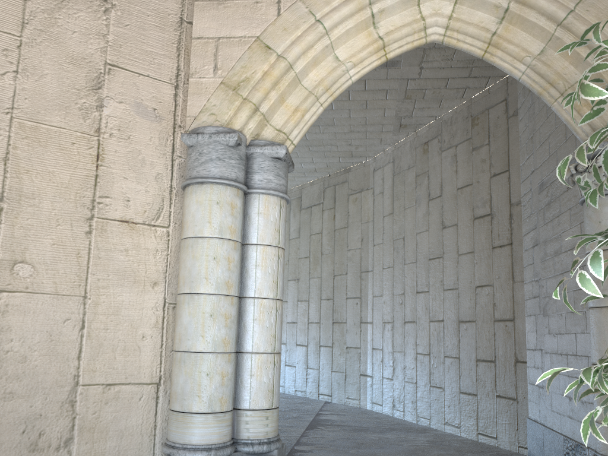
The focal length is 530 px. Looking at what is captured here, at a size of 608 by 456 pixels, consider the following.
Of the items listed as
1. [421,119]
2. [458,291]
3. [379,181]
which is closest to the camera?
[458,291]

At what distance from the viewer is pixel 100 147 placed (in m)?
2.22

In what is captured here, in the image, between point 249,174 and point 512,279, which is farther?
point 512,279

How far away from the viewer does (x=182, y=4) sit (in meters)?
2.51

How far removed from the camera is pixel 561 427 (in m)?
3.58

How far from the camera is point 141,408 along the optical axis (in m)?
2.19

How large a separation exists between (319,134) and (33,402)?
5037 millimetres

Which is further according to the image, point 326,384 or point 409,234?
point 326,384

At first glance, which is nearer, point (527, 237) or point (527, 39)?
point (527, 39)

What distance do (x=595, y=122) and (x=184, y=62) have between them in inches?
73.3

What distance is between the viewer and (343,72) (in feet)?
8.00

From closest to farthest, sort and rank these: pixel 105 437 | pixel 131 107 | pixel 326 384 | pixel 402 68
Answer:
1. pixel 105 437
2. pixel 131 107
3. pixel 402 68
4. pixel 326 384

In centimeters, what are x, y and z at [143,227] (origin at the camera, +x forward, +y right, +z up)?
(229, -70, 11)

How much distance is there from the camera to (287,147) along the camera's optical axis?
2.36 meters

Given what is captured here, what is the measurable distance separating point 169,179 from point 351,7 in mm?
1108

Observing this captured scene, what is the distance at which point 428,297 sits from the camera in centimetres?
573

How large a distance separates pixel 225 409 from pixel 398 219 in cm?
470

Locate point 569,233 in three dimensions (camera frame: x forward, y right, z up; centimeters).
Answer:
(348, 176, 13)

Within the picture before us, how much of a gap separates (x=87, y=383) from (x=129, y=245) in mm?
584

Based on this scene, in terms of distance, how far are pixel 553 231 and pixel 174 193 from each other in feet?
9.06

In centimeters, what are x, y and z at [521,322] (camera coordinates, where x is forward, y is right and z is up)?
(446, 184, -59)

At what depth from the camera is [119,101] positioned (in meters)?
2.29

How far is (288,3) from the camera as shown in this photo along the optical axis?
7.69 feet
